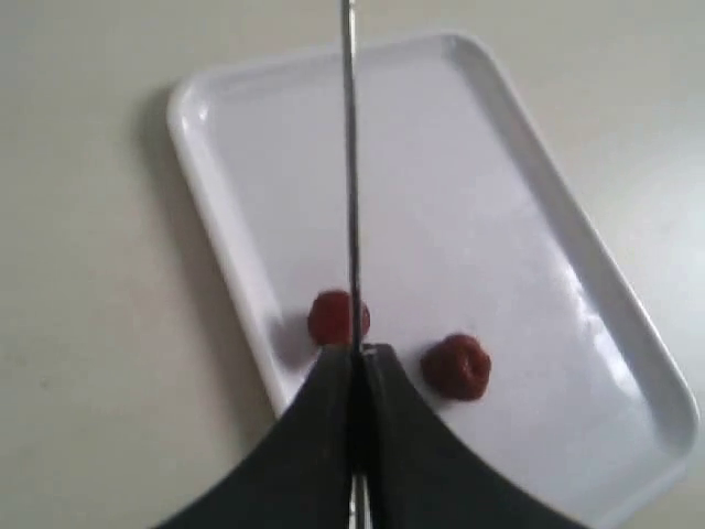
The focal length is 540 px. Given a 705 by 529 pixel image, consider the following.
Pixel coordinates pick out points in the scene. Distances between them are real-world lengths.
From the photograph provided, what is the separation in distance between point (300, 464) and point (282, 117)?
0.751ft

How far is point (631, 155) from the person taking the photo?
13.26 inches

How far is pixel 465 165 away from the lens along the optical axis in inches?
11.75

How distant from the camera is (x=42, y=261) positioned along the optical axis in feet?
0.73

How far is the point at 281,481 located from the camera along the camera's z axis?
0.07 meters

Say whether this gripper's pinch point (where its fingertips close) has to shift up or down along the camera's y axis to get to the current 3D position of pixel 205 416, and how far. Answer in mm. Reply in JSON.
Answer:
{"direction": "down", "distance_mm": 38}

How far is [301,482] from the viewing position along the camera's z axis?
0.07 m

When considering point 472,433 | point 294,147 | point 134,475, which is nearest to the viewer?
point 134,475

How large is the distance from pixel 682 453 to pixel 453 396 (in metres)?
0.12

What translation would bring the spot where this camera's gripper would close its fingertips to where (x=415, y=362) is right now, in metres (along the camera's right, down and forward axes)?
(0.028, 0.024, 0.127)

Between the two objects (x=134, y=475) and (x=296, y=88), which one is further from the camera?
(x=296, y=88)

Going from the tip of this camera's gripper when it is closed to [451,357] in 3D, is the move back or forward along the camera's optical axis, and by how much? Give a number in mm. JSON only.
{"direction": "forward", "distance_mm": 114}

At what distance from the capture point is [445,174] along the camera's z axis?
29.3cm

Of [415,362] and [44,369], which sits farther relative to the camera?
[415,362]

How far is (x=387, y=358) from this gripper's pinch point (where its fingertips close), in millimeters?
15

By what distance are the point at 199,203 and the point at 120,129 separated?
5.4 centimetres

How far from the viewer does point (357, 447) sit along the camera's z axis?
4.24 inches

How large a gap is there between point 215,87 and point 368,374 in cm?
21.0

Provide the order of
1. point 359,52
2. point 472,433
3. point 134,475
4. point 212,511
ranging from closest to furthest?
point 212,511
point 134,475
point 472,433
point 359,52

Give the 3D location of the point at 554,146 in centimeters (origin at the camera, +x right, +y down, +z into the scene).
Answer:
(12.1, -5.6, 32.3)

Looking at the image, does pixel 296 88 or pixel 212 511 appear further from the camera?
pixel 296 88

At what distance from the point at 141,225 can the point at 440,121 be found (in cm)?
16.8

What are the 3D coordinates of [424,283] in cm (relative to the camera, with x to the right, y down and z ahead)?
(3.6, 2.1, 26.3)

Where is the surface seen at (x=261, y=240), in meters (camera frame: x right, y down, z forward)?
(-0.041, 0.000, 0.250)

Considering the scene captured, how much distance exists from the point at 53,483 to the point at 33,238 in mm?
96

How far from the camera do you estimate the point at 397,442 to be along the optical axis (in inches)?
3.08

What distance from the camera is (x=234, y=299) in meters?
0.23
